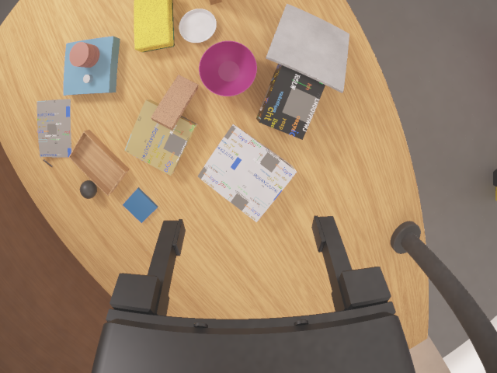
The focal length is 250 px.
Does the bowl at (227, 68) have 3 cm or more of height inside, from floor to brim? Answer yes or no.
yes
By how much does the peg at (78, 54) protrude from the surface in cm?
approx. 4 cm
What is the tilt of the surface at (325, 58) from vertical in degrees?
approx. 59 degrees
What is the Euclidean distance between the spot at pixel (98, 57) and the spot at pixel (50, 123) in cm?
approx. 19 cm
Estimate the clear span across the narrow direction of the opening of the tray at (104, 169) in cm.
approx. 7 cm
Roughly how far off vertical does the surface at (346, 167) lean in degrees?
approx. 90 degrees
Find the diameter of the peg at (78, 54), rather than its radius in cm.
approx. 4 cm
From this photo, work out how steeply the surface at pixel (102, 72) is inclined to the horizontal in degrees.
approx. 0 degrees
